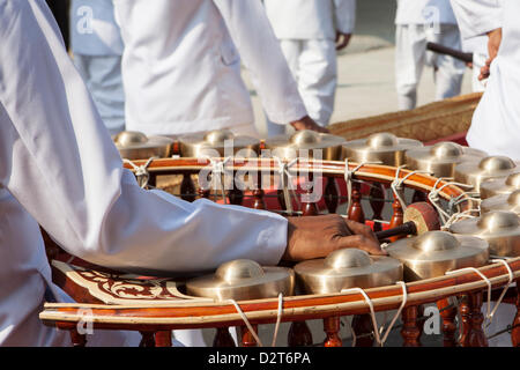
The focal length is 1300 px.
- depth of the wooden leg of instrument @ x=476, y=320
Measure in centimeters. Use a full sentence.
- Relative to the camera, the wooden leg of instrument @ x=476, y=320 sits at a depth of 197.4 cm.
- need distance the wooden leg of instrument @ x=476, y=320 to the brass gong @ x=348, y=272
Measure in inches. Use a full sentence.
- A string stretched from the wooden leg of instrument @ x=476, y=320 to the brass gong @ x=348, y=272 would measure 8.5 in.
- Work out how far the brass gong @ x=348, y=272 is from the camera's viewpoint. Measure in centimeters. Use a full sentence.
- The brass gong @ x=348, y=272 has a depth from the camera of 192.8 cm.
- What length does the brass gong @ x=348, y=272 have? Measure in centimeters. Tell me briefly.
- Lengthwise, the brass gong @ x=348, y=272 comes in at around 15.8 cm.
